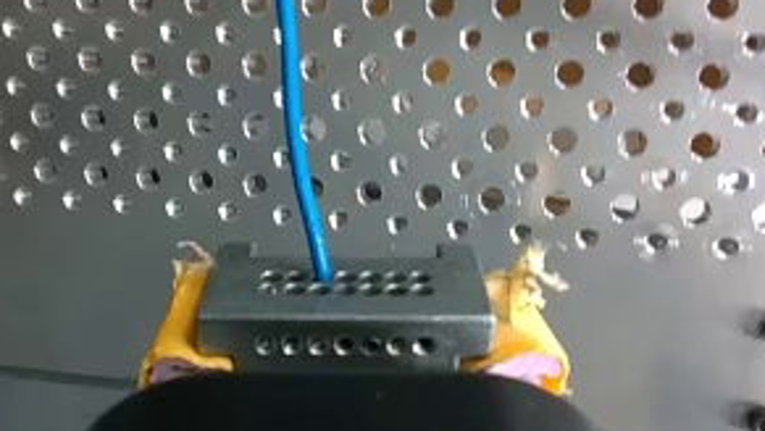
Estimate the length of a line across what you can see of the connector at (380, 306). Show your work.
Actual size ≈ 4.3 cm
Opposite edges: (201, 306), (490, 306)
Apparent size = 490 - 201 = 289 px
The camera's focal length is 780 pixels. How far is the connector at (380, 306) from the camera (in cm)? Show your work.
Distance = focal length × actual size / apparent size = 780 × 4.3 / 289 = 11.6 cm
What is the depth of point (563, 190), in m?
0.245
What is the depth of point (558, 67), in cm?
23.8
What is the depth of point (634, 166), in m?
0.238
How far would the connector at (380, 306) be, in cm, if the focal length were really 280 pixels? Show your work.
Distance = focal length × actual size / apparent size = 280 × 4.3 / 289 = 4.2 cm
